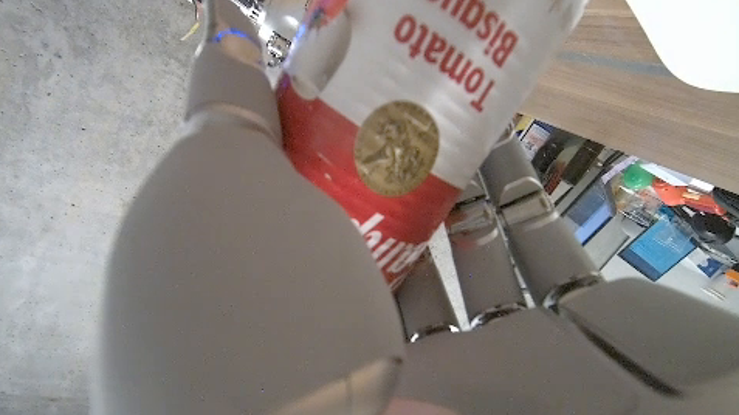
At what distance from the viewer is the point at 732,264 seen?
168.2cm

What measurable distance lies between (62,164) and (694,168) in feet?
3.965

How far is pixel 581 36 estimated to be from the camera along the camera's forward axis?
376 millimetres

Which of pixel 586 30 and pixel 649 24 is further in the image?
pixel 586 30

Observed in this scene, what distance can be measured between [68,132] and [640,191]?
158.9cm

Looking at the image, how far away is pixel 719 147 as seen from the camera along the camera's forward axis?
406 mm

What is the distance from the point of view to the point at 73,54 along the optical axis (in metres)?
0.735

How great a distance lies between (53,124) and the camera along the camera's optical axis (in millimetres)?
760

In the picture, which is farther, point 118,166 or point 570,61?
point 118,166

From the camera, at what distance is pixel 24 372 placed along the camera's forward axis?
93.8 cm

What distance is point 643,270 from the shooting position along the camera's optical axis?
1.579 m

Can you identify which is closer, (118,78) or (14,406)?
(118,78)

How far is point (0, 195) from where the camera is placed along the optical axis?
29.99 inches

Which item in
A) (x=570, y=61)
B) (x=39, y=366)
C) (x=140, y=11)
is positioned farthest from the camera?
(x=39, y=366)

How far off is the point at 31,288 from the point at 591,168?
1445 millimetres

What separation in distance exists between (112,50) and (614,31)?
3.005 feet

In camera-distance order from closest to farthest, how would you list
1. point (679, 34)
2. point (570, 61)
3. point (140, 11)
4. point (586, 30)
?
point (679, 34)
point (586, 30)
point (570, 61)
point (140, 11)

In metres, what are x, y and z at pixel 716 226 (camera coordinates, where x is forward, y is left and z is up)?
(1.162, -1.067, -0.064)

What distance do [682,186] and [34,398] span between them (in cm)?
202.6

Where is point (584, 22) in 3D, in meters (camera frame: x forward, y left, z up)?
(0.354, -0.196, 0.154)

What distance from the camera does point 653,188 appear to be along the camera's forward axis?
3.453 ft

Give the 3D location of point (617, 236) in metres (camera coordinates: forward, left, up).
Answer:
(1.932, -1.298, -0.152)

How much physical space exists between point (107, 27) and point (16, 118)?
0.282m
